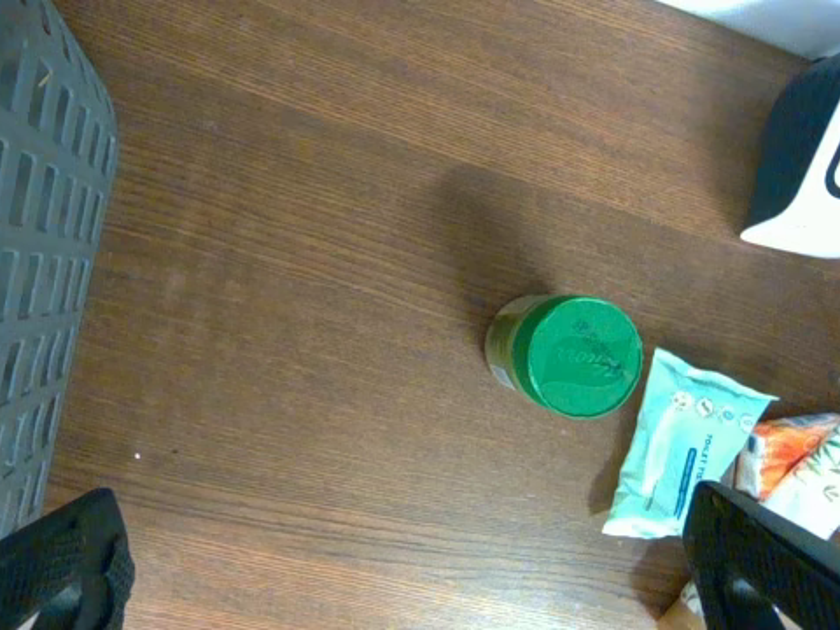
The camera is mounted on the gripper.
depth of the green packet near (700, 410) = 0.375 metres
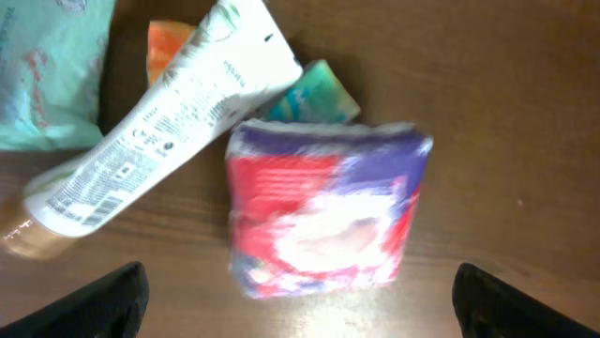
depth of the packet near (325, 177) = 0.181 metres
